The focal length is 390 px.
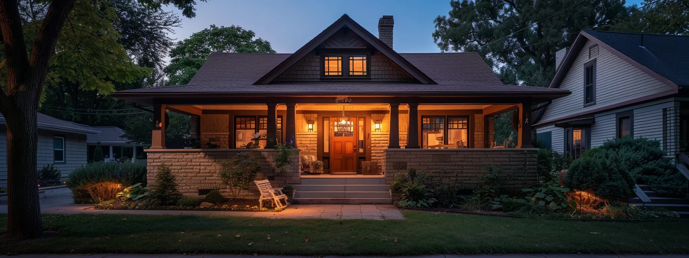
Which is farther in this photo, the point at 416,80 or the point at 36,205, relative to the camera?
the point at 416,80

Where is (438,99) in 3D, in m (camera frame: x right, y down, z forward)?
(2.93, -0.92, 12.30)

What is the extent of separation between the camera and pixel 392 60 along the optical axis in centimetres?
1348

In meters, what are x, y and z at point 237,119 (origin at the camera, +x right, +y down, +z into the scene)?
(-4.09, -0.35, 15.10)

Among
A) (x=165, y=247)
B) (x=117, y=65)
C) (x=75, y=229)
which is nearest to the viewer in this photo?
(x=165, y=247)

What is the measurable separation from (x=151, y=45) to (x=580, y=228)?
115ft

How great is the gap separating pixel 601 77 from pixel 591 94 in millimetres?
1070

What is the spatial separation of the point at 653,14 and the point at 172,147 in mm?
19843

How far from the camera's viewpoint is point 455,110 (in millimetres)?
15172

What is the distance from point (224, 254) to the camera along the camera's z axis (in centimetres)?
593

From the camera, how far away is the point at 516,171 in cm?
1180

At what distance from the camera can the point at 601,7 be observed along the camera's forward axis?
97.0 ft

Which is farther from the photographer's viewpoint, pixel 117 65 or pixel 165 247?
pixel 117 65

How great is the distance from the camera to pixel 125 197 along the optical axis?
11.5 meters

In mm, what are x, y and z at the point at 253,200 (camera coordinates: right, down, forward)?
(-2650, 2092, 11461)

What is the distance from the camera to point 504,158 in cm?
1188

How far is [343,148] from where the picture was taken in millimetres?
15031

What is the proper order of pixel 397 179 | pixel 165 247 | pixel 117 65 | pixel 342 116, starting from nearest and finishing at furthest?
pixel 165 247 → pixel 117 65 → pixel 397 179 → pixel 342 116

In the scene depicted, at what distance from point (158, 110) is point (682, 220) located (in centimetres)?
1398

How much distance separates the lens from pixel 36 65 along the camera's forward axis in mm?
7098

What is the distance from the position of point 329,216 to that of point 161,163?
5.96 m

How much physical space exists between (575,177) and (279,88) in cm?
861

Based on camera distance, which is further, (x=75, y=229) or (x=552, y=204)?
(x=552, y=204)
